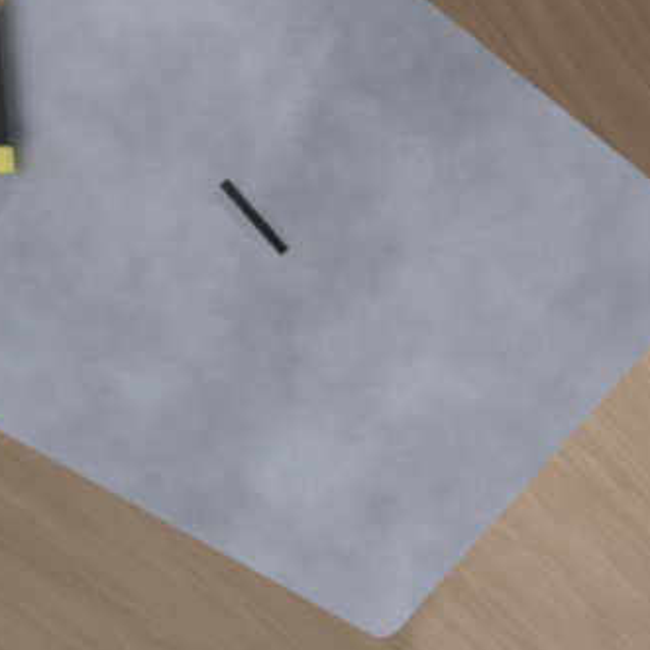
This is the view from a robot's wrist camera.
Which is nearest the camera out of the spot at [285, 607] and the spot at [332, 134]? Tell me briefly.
The closer one is the spot at [332, 134].
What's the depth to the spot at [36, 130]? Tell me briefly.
Depth: 37.9 cm.
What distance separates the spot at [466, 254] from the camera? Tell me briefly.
I'd estimate 40.2 cm.
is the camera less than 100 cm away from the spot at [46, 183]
yes
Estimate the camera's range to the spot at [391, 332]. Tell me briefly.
Somewhere near 41.3 cm.
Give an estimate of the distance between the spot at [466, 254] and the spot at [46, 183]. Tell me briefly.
That's roughly 23.8 cm.
